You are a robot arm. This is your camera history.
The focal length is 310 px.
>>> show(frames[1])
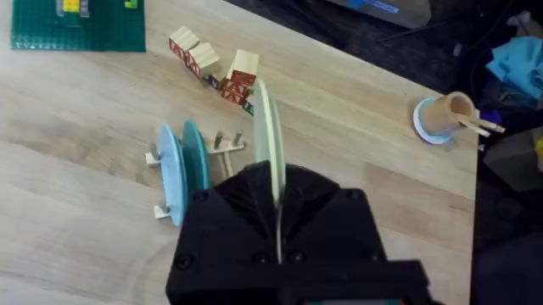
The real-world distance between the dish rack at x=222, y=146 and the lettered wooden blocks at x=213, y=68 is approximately 10.7cm.
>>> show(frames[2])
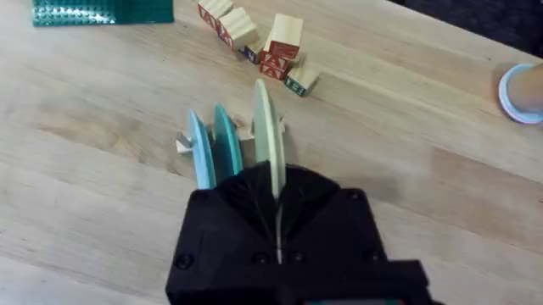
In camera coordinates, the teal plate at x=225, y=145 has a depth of 27.5cm.
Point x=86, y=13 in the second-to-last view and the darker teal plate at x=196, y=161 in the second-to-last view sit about 22.9cm from each other.
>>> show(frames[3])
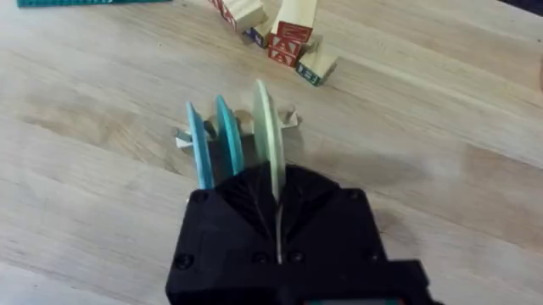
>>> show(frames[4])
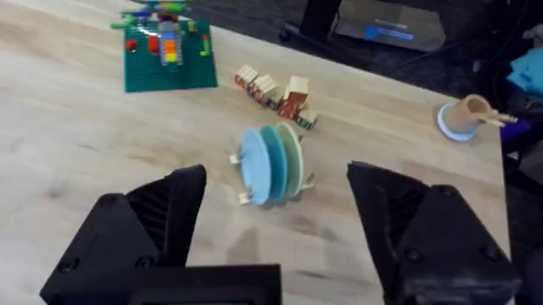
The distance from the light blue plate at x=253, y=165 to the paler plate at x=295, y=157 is 6.6cm.
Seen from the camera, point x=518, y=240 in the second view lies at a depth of 39.8cm.
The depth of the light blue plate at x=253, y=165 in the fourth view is 45.7cm.
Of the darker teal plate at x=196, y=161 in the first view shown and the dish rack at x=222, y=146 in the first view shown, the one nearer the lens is the darker teal plate.
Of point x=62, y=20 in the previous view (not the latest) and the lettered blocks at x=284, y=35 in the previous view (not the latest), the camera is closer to the lettered blocks at x=284, y=35 in the previous view (not the latest).
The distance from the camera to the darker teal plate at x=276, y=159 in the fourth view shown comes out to 42.1cm.
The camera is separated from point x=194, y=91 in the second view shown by 37.7cm.
